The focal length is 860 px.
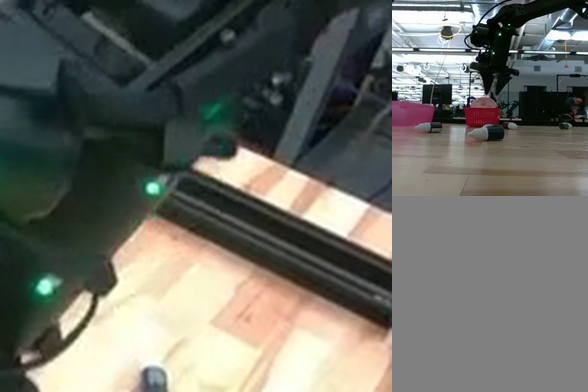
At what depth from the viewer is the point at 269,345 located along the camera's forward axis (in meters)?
0.725

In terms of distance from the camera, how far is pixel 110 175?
1.039 ft

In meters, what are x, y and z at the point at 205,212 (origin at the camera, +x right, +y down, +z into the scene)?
(0.005, 0.017, 0.849)

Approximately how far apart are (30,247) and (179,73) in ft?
0.284

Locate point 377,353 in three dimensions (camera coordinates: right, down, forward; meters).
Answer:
(0.144, 0.132, 0.759)

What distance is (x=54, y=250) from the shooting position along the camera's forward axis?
0.330 m

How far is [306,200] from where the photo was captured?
937 millimetres

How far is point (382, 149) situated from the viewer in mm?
2832

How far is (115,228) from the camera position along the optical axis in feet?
1.100

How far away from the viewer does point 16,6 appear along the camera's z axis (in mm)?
310

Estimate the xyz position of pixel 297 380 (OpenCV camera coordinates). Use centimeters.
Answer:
(7.6, 14.4, 70.0)

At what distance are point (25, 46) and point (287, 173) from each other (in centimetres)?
71.0

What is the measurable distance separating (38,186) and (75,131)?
0.076 ft

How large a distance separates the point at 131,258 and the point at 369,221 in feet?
0.903

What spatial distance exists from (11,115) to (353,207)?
2.311ft

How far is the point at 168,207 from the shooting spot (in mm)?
842

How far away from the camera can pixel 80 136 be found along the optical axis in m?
0.301
